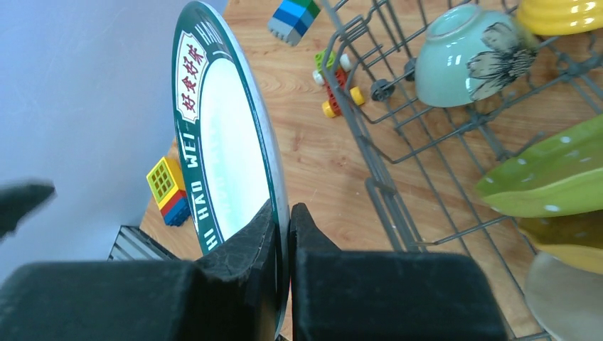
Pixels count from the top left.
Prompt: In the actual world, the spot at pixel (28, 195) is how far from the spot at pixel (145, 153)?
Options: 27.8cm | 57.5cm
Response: 57.5cm

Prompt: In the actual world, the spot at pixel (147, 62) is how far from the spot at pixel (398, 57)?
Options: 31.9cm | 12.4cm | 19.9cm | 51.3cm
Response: 51.3cm

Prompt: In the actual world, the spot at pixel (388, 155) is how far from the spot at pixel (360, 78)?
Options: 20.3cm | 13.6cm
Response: 13.6cm

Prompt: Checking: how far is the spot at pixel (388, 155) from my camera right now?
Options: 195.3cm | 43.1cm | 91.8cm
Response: 43.1cm

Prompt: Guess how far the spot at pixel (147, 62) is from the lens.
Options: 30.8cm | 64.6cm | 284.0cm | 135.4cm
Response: 64.6cm

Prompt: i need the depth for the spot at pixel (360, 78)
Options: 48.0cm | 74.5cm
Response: 48.0cm

